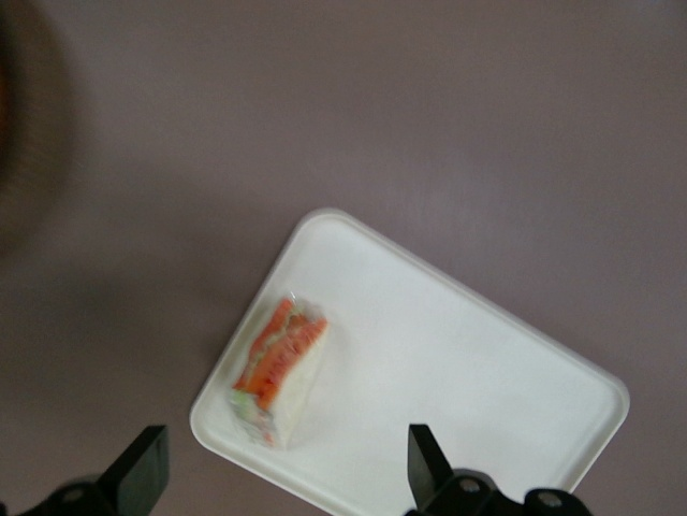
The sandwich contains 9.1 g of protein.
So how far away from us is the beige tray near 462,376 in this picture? 405 millimeters.
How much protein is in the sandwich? 9.1 g
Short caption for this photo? Wrapped sandwich on a white tray
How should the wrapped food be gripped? Gently, to avoid squashing it
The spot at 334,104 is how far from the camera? 373 millimeters.
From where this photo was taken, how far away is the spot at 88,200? 377 millimeters.
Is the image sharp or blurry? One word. Blurry
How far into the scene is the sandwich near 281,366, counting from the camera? 342 millimeters.
